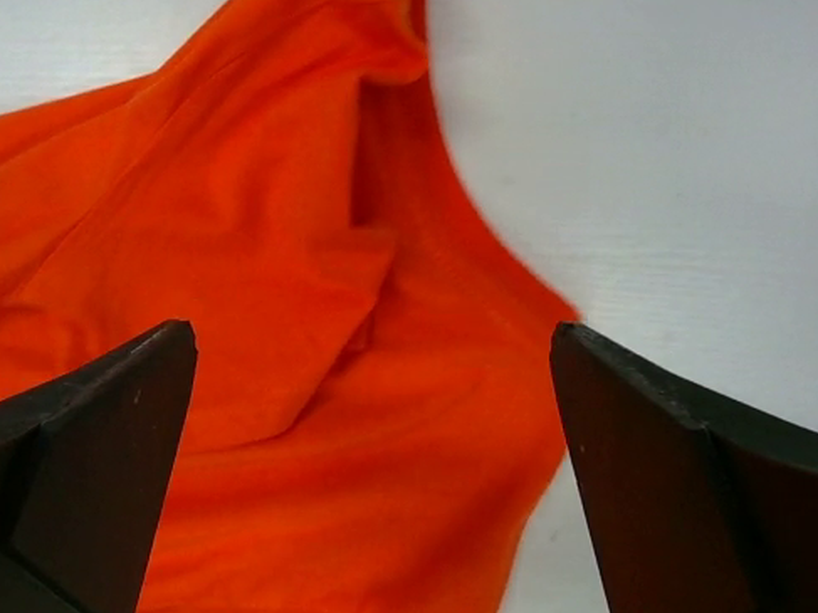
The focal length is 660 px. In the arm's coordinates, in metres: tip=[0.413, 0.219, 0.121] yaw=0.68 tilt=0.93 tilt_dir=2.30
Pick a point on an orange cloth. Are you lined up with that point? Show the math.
Orange cloth: at (261, 192)
Going straight down, the gripper lands at: (390, 318)
Offset right in the image ≈ -0.049 m
Offset up in the image ≈ 0.049 m
Image right, in the arm's axes = (cos(yaw), sin(yaw)) = (cos(0.68), sin(0.68)) = (0.778, 0.629)
Image up, in the arm's axes = (-sin(yaw), cos(yaw)) = (-0.629, 0.778)
Move = offset right × image right + offset up × image up = -0.049 × (0.778, 0.629) + 0.049 × (-0.629, 0.778) = (-0.069, 0.007) m
Target = tip + move = (0.413, 0.219) + (-0.069, 0.007) = (0.344, 0.226) m
Length of the move = √((-0.069)² + 0.007²) = 0.069 m
Lined up (within 0.02 m)? 0.069 ≥ 0.02, so no
